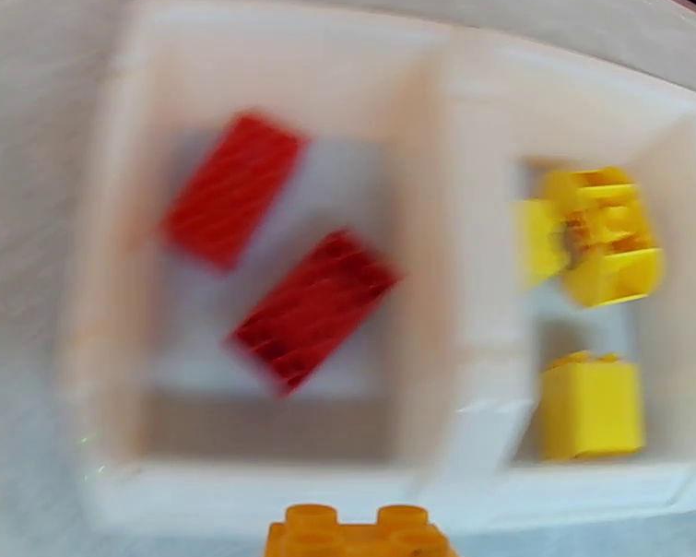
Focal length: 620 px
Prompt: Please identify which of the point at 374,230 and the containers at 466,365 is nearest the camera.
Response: containers at 466,365

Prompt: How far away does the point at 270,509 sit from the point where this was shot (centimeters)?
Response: 18.9

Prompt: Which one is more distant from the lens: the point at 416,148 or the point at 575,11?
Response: point at 575,11

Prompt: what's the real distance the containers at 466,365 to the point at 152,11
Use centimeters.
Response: 16.0

